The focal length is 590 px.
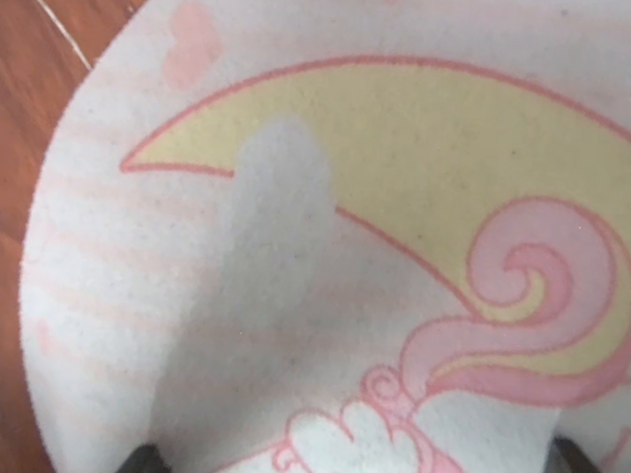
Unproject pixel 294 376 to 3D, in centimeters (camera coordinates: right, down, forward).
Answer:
(-0.3, 2.1, 10.7)

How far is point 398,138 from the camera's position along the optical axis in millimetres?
90

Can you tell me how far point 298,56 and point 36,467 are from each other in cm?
9.8

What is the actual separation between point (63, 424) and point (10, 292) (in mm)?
26

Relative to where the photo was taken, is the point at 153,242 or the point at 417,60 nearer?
the point at 417,60

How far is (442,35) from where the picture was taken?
0.084 m

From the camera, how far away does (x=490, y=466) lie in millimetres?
101

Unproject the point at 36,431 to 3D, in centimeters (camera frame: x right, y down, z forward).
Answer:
(-5.6, 3.5, 13.2)

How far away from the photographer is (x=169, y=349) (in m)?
0.114

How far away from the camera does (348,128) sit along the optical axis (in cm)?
9.2

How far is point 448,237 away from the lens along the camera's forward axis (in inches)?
3.63

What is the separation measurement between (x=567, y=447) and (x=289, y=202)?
56 mm

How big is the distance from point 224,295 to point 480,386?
1.77 inches

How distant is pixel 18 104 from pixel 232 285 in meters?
0.050

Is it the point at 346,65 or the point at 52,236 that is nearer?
the point at 346,65

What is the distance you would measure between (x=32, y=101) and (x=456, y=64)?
2.97 inches

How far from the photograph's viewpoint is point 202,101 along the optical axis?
0.098 m

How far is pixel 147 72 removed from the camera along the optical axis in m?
0.100

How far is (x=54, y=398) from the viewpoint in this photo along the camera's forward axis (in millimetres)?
127

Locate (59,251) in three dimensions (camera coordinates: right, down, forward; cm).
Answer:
(-4.7, 0.2, 11.5)
